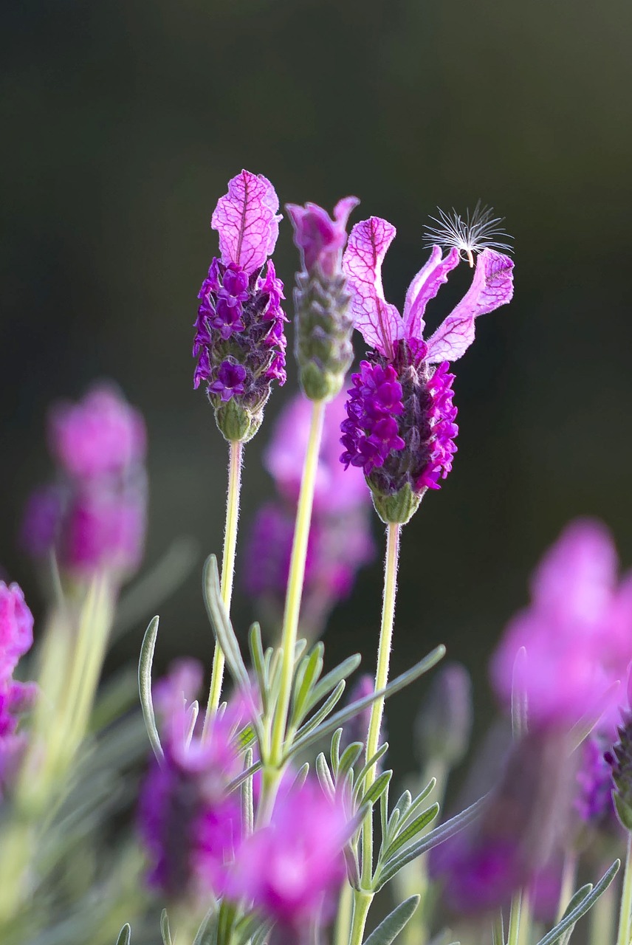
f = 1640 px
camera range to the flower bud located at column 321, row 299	25.1 cm
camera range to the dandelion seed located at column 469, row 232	32.4 cm
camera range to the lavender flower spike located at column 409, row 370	28.6 cm
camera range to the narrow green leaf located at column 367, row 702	24.3 cm
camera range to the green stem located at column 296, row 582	24.1 cm
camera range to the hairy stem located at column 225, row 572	27.5 cm
